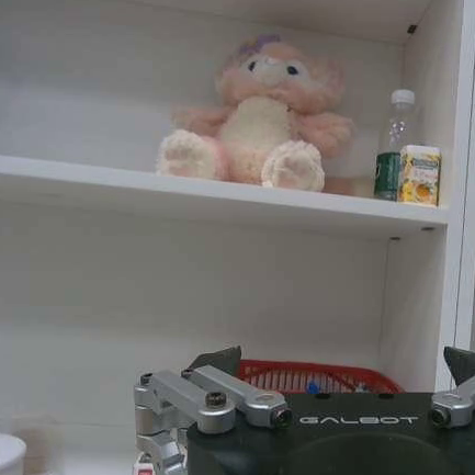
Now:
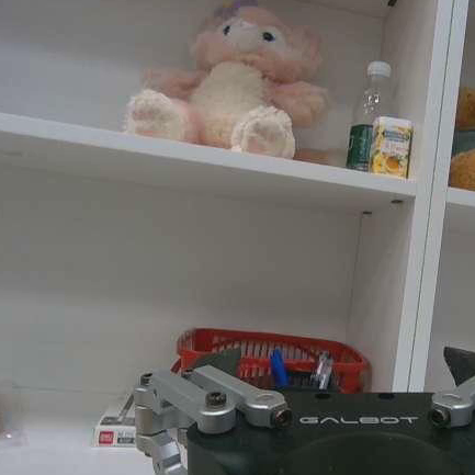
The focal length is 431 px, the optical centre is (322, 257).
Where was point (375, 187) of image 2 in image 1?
[406, 216]
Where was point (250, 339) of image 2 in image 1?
[282, 369]
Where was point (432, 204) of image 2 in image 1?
[465, 231]
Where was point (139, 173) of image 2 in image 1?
[171, 209]
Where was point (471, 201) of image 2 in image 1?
out of view
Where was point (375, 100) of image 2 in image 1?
[401, 128]
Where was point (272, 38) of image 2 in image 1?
[296, 72]
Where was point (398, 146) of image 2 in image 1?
[427, 174]
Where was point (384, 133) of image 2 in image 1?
[412, 161]
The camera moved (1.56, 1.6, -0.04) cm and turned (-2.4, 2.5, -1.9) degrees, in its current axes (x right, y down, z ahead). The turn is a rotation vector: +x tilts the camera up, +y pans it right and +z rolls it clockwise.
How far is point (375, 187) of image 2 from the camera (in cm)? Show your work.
In image 1: (406, 216)
Lens distortion: small
Corrected for the turn = (406, 216) rotated by (2.4, -2.5, 1.9) degrees = (389, 201)
Disparity in x = 389 - 375 = 14 px
Pixels from centre = 389 - 322 = 67 px
Depth = (focal length × move right - pixels from centre × move ahead) / disparity = (431 × 1.56 - 67 × (-0.04)) / 14 = (672.36 - (-2.68)) / 14 = 675.04 / 14 = 48.2 cm
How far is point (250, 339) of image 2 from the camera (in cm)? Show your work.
In image 1: (282, 369)
Lens distortion: small
Corrected for the turn = (282, 369) rotated by (2.4, -2.5, 1.9) degrees = (260, 349)
Disparity in x = 260 - 250 = 10 px
Pixels from centre = 260 - 322 = -62 px
Depth = (focal length × move right - pixels from centre × move ahead) / disparity = (431 × 1.56 - (-62) × (-0.04)) / 10 = (672.36 - 2.48) / 10 = 669.88 / 10 = 67.0 cm
